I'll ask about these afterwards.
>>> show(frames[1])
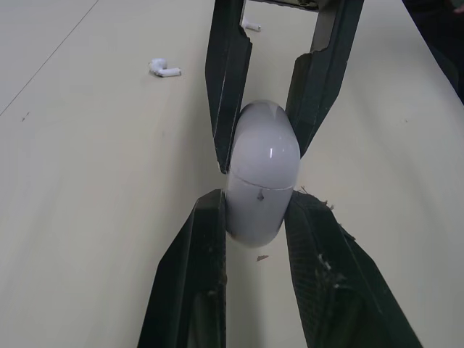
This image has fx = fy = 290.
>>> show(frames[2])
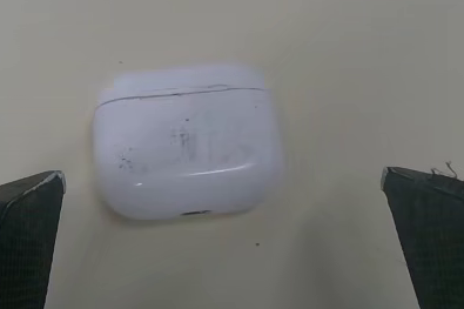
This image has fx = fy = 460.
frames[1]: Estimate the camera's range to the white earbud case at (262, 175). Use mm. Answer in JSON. {"value_mm": 77}
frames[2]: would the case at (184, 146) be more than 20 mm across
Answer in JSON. {"value": true}
